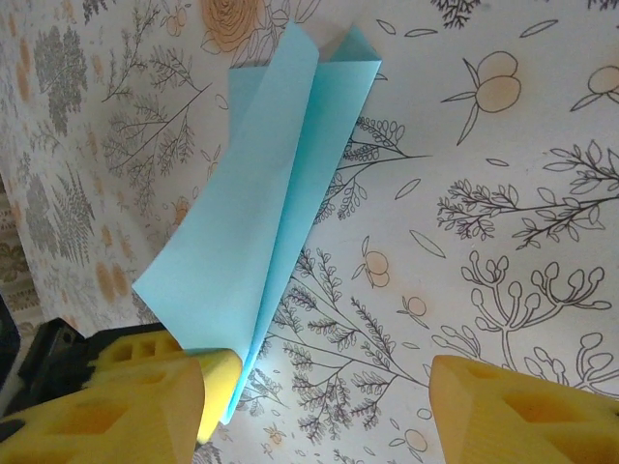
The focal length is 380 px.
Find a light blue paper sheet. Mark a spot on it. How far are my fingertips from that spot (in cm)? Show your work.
Where the fingertips would meet: at (317, 375), depth ≈ 9.3 cm
Light blue paper sheet: at (214, 285), depth ≈ 14.5 cm
Forward = object depth - fingertip depth = 14.5 - 9.3 = 5.2 cm
Right of the fingertips ≈ -3.9 cm
Down from the fingertips ≈ -1.5 cm
Straight-line distance = sqrt(forward^2 + right^2 + down^2) = sqrt(5.2^2 + (-3.9)^2 + (-1.5)^2) = 6.7 cm
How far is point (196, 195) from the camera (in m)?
0.209
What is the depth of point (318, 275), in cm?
15.8
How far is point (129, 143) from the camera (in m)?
0.253
